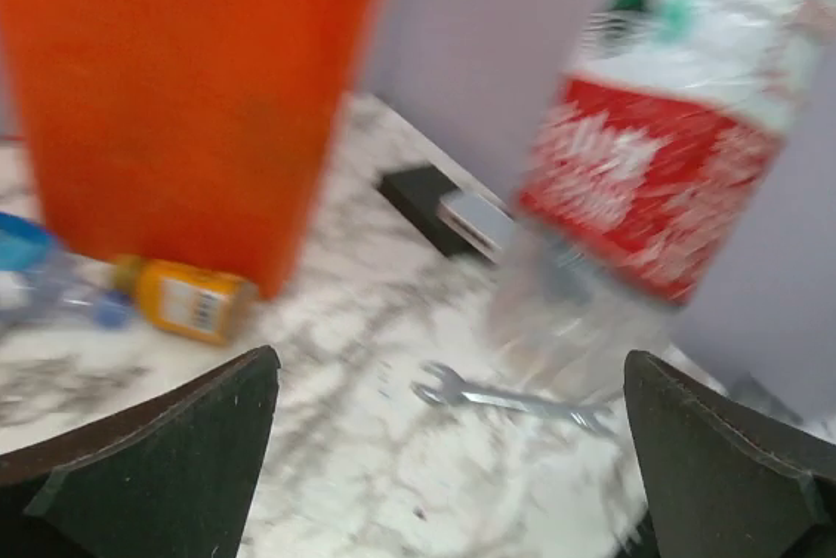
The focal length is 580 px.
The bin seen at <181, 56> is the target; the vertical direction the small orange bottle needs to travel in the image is up.
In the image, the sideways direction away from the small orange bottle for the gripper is right.
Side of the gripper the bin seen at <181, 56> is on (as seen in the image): left
